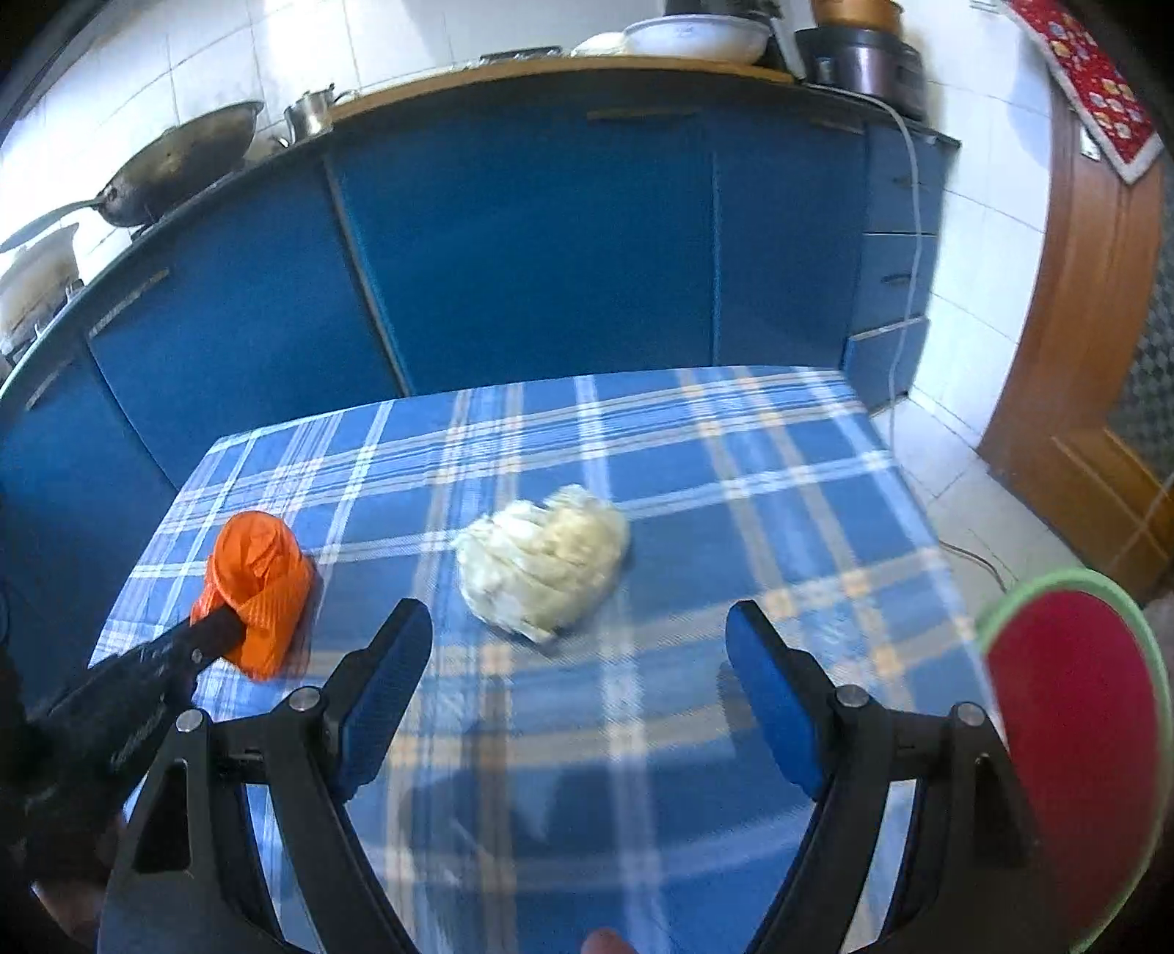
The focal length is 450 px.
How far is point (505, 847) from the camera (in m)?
0.11
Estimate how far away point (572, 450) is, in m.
0.25
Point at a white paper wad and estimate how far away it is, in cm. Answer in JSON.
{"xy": [545, 561], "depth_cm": 15.0}
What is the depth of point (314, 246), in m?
0.37
